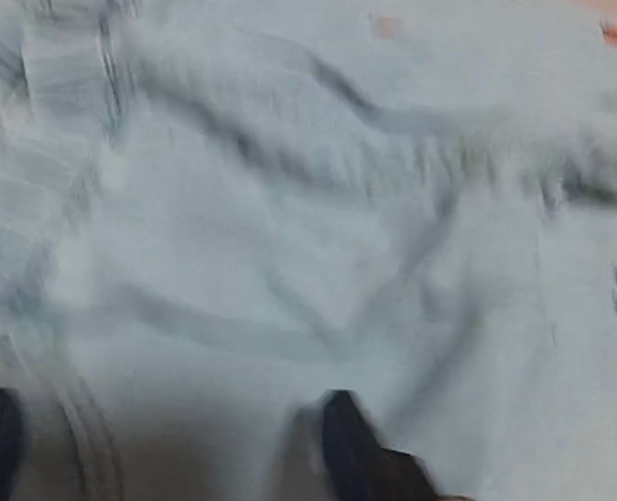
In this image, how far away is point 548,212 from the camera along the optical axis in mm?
213

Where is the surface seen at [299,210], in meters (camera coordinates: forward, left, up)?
(0.168, 0.002, 0.012)

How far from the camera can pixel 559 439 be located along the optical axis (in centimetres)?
16.0

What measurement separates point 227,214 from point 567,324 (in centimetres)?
12.7

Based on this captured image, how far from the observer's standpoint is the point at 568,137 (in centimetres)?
23.0

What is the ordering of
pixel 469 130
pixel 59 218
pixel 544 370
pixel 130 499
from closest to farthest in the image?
pixel 130 499 < pixel 59 218 < pixel 544 370 < pixel 469 130

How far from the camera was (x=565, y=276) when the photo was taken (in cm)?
20.0

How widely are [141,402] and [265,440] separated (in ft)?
0.10

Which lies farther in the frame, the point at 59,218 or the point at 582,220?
the point at 582,220

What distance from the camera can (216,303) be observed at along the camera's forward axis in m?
0.14

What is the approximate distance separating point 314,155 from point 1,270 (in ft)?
0.33

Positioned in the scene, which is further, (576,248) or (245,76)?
(576,248)

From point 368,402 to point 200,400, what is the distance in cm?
4.5

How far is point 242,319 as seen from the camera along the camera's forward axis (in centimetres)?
14.6

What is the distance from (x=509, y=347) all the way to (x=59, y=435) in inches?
5.33

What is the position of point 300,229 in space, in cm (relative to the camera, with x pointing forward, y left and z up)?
(16.6, 0.2, 0.6)

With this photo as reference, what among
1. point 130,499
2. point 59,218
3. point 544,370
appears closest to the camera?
point 130,499

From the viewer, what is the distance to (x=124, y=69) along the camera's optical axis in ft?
0.56

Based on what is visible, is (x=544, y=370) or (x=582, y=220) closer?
(x=544, y=370)

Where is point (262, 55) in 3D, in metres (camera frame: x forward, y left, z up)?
(0.192, 0.014, 0.069)

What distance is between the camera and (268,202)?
165 millimetres

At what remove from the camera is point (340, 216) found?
0.567 feet

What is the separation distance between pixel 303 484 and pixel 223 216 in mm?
76
